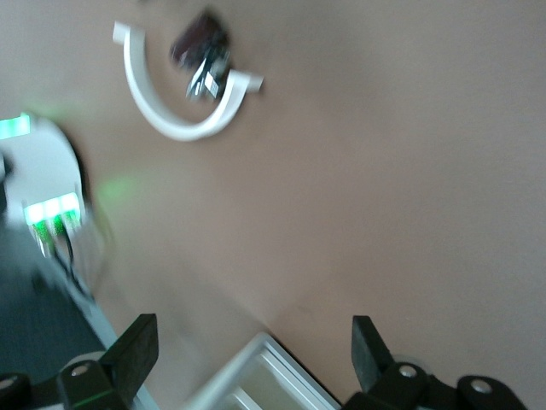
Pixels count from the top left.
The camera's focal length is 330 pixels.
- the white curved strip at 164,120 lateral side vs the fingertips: left
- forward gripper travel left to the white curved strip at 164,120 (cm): 24.4
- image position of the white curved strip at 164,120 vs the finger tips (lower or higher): higher
